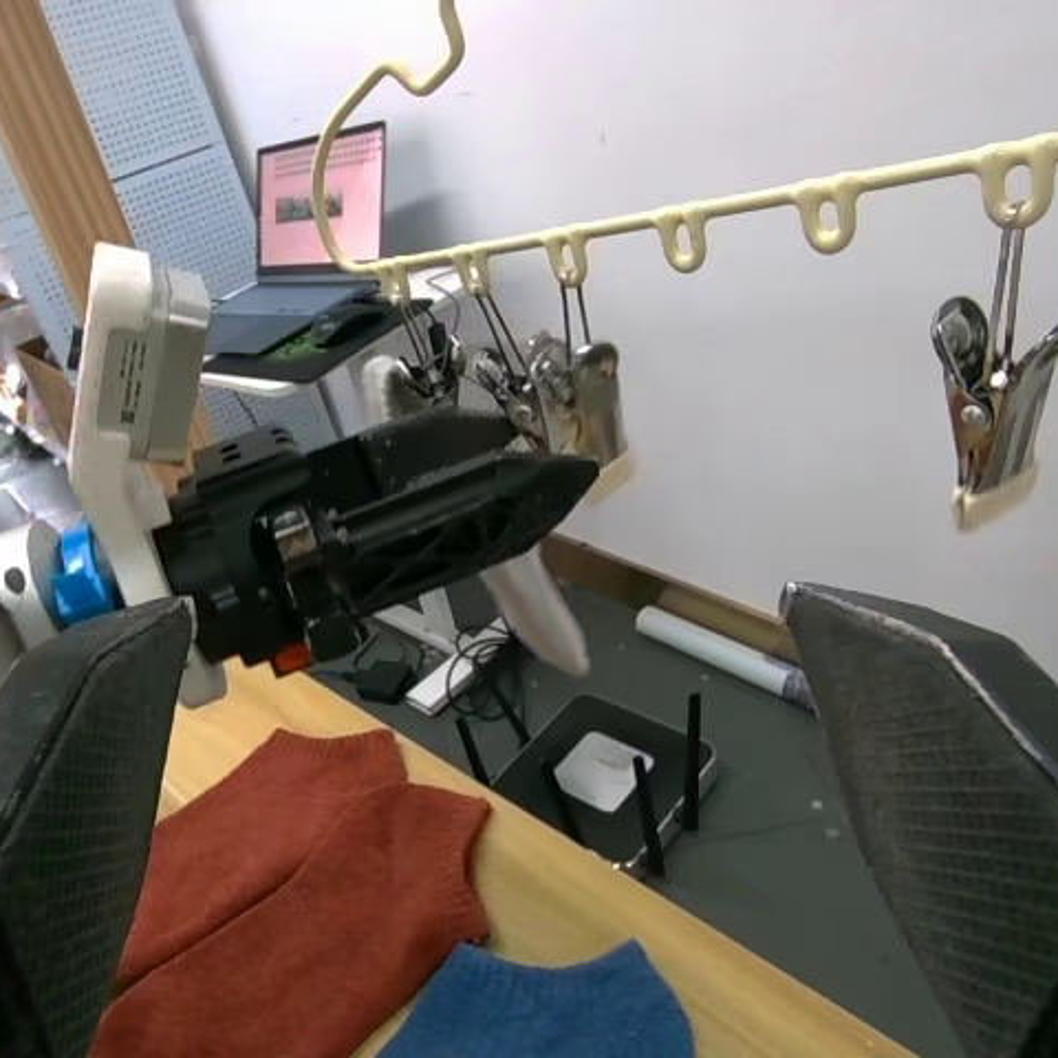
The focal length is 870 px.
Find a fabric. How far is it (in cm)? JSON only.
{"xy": [488, 1008], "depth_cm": 30.8}
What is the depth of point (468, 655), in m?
1.41
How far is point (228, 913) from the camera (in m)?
0.37
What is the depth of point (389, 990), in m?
0.33
